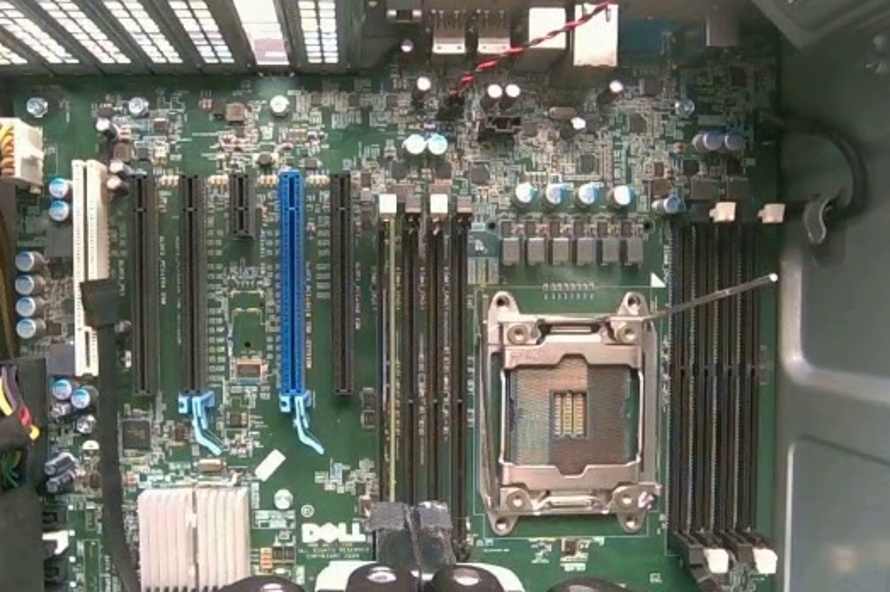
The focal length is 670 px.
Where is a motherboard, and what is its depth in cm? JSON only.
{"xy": [400, 286], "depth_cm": 28.4}
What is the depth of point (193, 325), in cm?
27.7
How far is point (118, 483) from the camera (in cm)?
28.2
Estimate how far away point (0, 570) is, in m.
0.232
